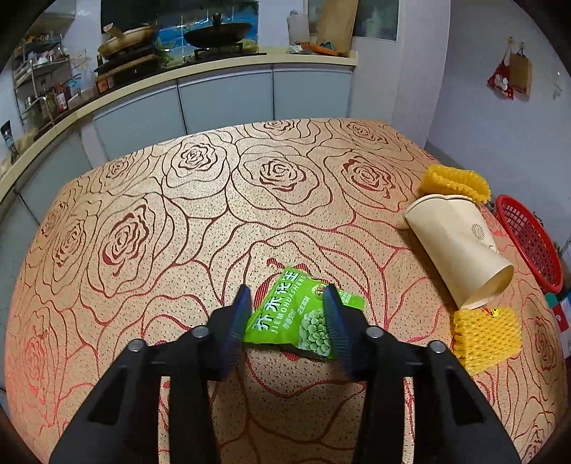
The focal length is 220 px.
Is the surface at (304, 222) nearer the camera than the surface at (169, 319), or is it the reverse? Use a full sentence.

Of the surface at (304, 222) and the surface at (169, 319), nearest the camera position is the surface at (169, 319).

At what distance from the camera does the surface at (228, 419) appear? Answer in inches. Use a full sentence.

By my estimate, the surface at (228, 419) is 3.3 inches from the camera.

Tell me the distance from the camera to the surface at (111, 188). Answer in inches. Use a full sentence.

The surface at (111, 188) is at a depth of 8.7 inches.

How much distance separates the camera from the surface at (341, 224)? Answer in inches. Use a full sentence.

The surface at (341, 224) lies at roughly 6.9 inches from the camera.

Depth of the surface at (248, 227) from the viewer? Answer in inches. Use a full sentence.

The distance between the lens and the surface at (248, 227) is 6.8 inches.

Measure how far the surface at (304, 222) and the surface at (228, 419) are from each other. Answer in inches. Use a full sentence.

The distance of the surface at (304, 222) from the surface at (228, 419) is about 5.9 inches.

I want to know how far the surface at (132, 168) is from the camera. Answer in inches. Use a full sentence.

Measured from the camera, the surface at (132, 168) is 9.8 inches away.

